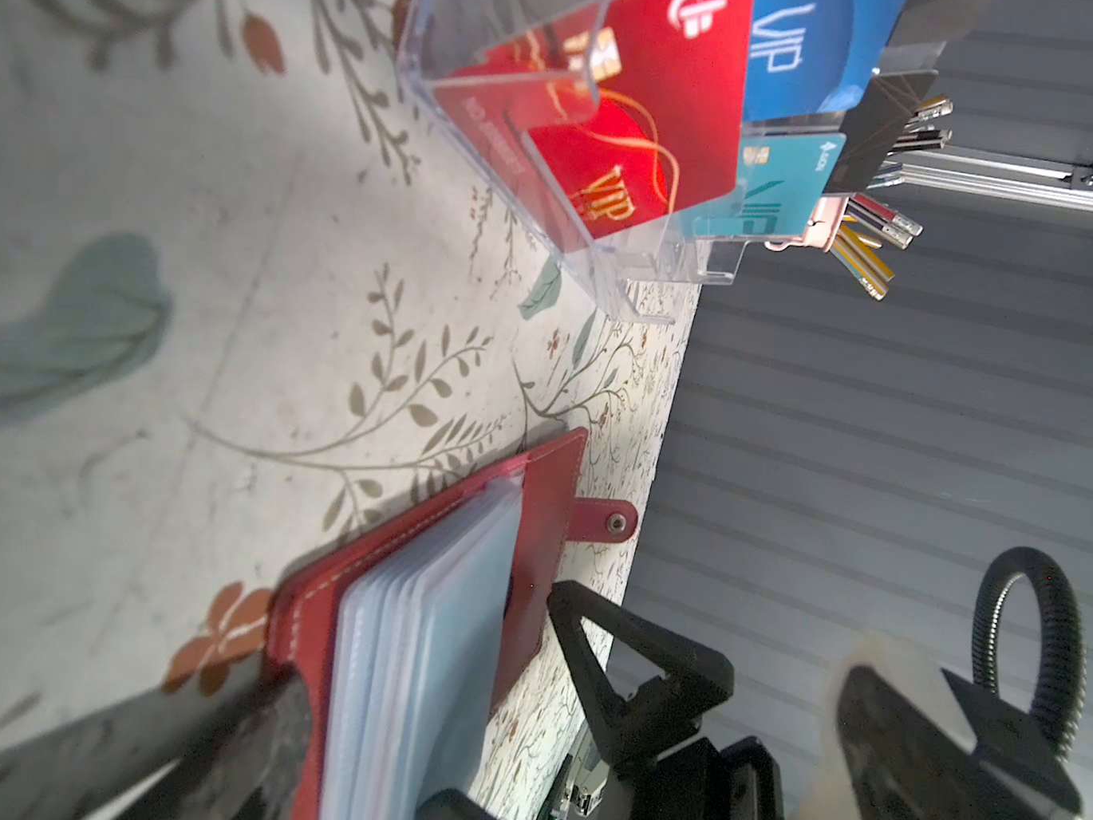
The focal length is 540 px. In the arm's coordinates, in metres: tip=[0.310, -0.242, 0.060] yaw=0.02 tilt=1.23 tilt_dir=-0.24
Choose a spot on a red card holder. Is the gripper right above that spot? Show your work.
Red card holder: at (311, 623)
Where the gripper would land: (403, 637)
Gap right in the picture ≈ -0.008 m
Gap up in the picture ≈ 0.011 m
Picture right, in the arm's axes = (cos(yaw), sin(yaw)) = (cos(0.02), sin(0.02)) = (1.000, 0.020)
Picture up, in the arm's axes = (-sin(yaw), cos(yaw)) = (-0.020, 1.000)
Move = gap right × picture right + gap up × picture up = -0.008 × (1.000, 0.020) + 0.011 × (-0.020, 1.000) = (-0.008, 0.011) m
New position = tip + move = (0.310, -0.242) + (-0.008, 0.011) = (0.302, -0.231) m
Length of the move = √((-0.008)² + 0.011²) = 0.014 m
Lined up (within 0.02 m)? 0.014 < 0.02, so yes
